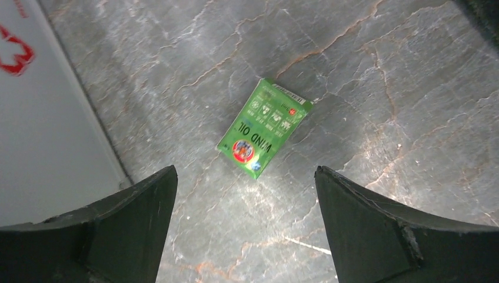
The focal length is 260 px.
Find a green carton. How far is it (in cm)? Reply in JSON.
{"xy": [272, 113], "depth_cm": 15.5}
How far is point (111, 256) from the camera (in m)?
0.078
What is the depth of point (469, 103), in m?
0.146
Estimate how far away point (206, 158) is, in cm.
19.4
